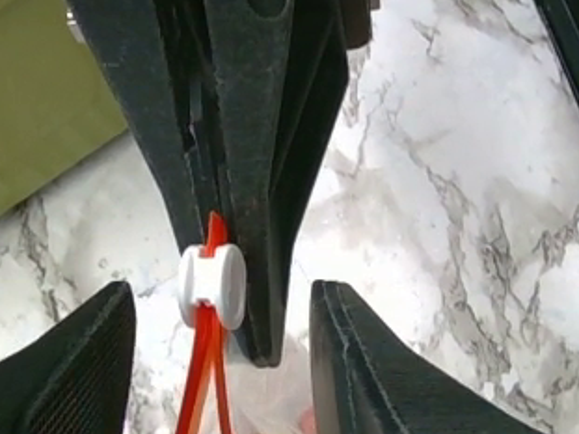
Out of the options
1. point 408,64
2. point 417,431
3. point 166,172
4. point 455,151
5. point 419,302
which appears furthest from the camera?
point 408,64

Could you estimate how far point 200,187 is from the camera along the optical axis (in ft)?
0.519

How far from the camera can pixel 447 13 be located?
0.461 m

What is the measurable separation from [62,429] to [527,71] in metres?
0.389

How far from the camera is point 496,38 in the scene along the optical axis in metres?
0.447

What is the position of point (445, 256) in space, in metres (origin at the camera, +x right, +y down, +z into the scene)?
(0.077, 0.019, 0.406)

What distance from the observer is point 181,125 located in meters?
0.153

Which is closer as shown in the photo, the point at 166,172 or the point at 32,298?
the point at 166,172

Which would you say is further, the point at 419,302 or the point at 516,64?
the point at 516,64

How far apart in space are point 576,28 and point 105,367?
38.3 centimetres

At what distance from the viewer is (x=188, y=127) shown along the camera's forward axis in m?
0.156

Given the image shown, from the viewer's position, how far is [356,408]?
9.4 centimetres

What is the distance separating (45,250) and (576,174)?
0.984ft

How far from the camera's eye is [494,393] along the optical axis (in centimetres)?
37.4

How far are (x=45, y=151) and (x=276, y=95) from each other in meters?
0.329

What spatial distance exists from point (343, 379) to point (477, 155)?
334 millimetres

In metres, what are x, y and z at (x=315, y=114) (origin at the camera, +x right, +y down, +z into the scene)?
(0.006, -0.025, 0.195)

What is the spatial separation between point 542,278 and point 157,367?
201 mm

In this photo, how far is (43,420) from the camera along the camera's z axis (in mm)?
84

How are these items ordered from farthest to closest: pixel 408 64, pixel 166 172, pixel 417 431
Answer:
pixel 408 64 > pixel 166 172 > pixel 417 431

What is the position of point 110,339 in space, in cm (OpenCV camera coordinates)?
(-2.6, 1.8, 11.7)

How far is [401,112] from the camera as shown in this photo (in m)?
0.446

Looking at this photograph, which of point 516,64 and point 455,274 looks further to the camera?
point 516,64
